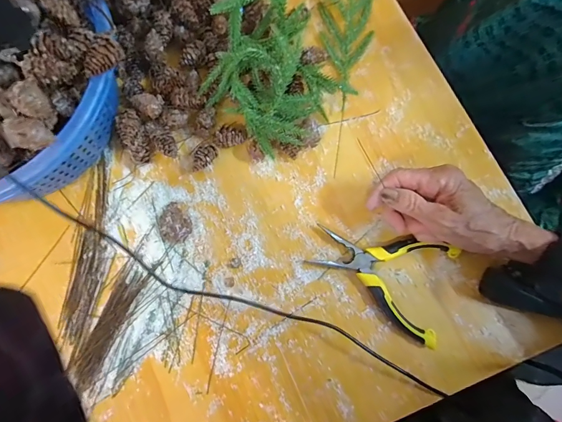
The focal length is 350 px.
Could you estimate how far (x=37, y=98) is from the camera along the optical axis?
25.9 cm

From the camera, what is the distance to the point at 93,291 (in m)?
0.357

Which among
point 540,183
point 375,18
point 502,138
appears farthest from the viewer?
point 540,183

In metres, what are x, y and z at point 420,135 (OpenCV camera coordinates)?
(0.157, -0.086, 0.406)

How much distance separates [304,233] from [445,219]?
135mm

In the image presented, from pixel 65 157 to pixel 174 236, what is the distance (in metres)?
0.126

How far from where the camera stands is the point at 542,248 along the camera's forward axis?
1.026 feet

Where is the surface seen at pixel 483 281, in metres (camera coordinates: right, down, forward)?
(0.205, 0.072, 0.368)

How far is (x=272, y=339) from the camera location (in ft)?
1.157

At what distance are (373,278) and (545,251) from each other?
5.70 inches

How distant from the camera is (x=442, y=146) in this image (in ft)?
1.324

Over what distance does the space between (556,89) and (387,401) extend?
0.464m

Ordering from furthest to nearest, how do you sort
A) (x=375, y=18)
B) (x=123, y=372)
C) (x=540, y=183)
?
1. (x=540, y=183)
2. (x=375, y=18)
3. (x=123, y=372)

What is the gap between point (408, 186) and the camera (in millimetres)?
338

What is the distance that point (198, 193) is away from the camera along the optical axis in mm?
381

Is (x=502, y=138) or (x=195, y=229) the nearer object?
(x=195, y=229)

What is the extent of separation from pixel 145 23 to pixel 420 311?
445 millimetres

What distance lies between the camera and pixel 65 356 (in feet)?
1.122

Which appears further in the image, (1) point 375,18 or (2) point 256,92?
(1) point 375,18

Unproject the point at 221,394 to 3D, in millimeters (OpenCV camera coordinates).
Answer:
(-60, 182, 342)

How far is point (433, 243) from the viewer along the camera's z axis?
1.174ft

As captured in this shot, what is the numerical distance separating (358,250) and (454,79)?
40.0 cm

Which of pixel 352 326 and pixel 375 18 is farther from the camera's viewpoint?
pixel 375 18
